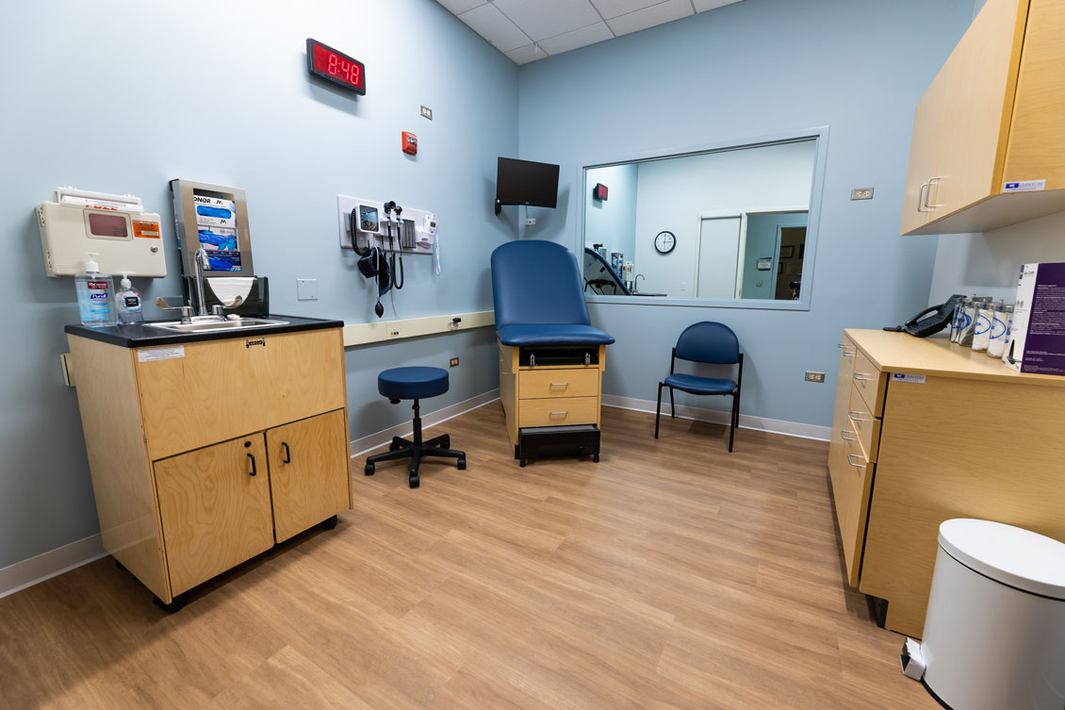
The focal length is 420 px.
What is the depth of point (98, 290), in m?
1.632
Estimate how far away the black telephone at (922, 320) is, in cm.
200.8
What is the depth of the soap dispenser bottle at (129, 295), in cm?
169.3
